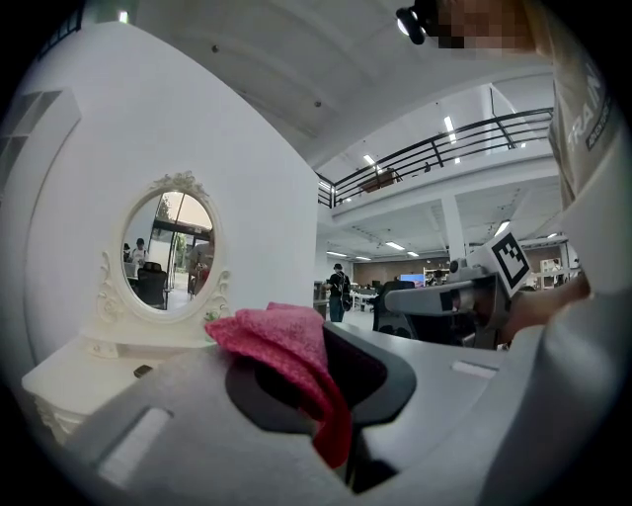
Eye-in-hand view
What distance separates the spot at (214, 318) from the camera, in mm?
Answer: 574 mm
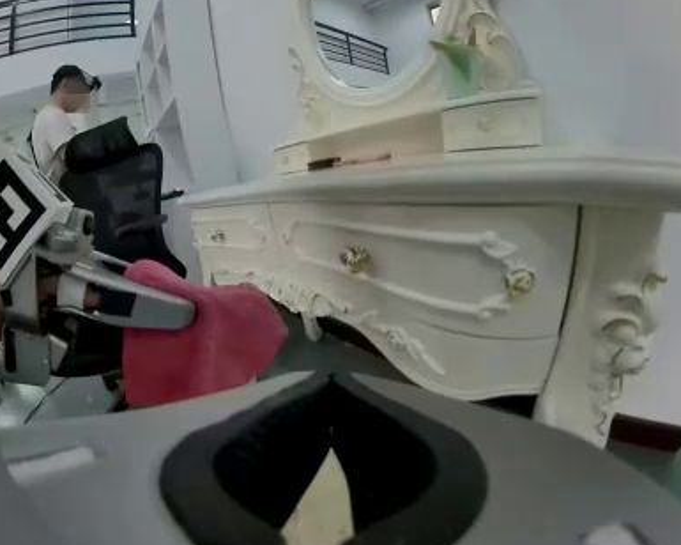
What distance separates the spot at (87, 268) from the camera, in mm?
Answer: 148 mm
